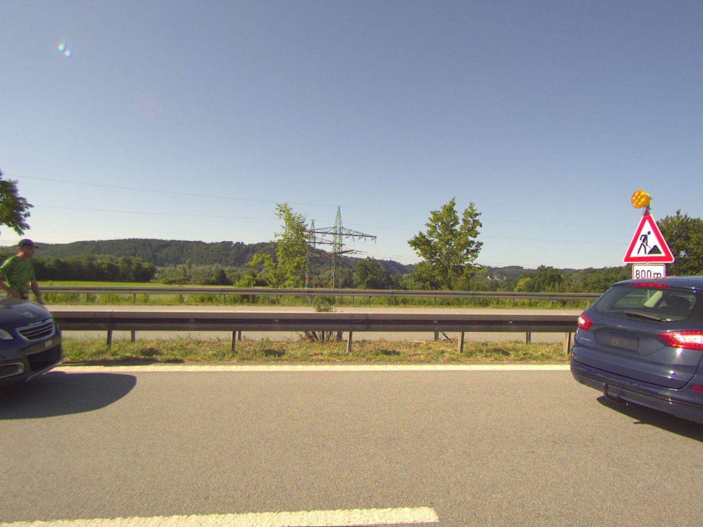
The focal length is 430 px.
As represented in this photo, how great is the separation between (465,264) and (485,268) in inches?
45.1

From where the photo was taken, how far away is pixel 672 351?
3.90 m

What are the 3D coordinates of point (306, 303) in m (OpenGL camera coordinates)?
(-2.06, -1.74, -19.73)

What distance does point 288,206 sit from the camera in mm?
25297

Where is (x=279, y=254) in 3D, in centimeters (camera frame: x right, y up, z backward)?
(-429, 54, -2546)

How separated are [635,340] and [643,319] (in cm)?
23

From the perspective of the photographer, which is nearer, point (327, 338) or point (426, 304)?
point (327, 338)

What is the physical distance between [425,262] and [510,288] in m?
7.40

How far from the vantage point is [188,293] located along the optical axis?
74.5 ft

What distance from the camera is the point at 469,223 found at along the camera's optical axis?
28.1 meters

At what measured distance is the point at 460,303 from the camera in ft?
69.3

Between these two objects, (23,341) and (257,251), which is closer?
(23,341)

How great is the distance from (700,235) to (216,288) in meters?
35.9

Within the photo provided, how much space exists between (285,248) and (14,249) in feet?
60.5

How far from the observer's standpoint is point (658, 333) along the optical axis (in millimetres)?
4175

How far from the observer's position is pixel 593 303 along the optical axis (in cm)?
477

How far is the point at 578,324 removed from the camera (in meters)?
4.93

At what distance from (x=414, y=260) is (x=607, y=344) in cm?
2463

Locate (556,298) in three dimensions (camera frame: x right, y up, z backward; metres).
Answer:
(11.80, -1.93, -25.50)

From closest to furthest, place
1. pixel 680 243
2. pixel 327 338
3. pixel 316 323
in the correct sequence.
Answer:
pixel 316 323 → pixel 327 338 → pixel 680 243

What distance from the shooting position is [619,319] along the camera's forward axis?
4463 mm

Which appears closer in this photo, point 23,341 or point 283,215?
point 23,341

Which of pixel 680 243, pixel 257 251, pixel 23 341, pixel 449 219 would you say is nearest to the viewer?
pixel 23 341
